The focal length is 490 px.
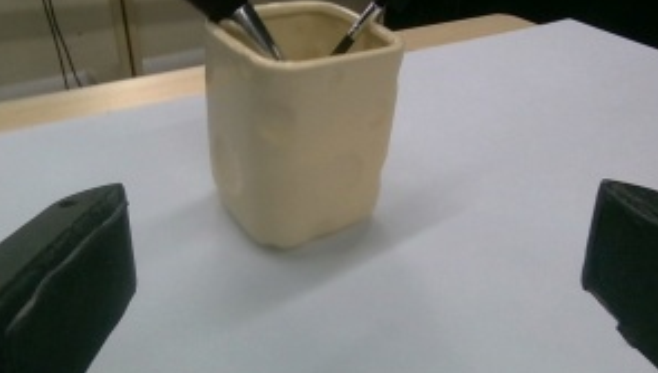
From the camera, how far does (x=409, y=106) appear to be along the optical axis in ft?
1.36

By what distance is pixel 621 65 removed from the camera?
526 mm

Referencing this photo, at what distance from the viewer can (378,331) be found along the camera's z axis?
229 millimetres

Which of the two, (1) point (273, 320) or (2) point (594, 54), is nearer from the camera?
(1) point (273, 320)

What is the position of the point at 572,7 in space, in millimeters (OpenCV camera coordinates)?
(581, -428, 1162)

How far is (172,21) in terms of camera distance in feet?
4.79

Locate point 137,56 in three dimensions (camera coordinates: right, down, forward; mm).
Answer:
(-590, -398, 1449)

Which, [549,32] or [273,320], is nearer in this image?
[273,320]

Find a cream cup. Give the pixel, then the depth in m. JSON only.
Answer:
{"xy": [304, 130], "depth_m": 0.216}

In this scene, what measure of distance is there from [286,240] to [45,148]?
19.0 centimetres

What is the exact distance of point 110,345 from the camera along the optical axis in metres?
0.21

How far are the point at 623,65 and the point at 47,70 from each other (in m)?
1.35

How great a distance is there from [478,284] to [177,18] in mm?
1444

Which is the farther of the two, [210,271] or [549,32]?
[549,32]

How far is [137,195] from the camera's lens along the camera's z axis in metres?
0.29

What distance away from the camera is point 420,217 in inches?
11.71

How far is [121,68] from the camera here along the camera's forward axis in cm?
142.8

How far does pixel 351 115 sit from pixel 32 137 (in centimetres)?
24.3
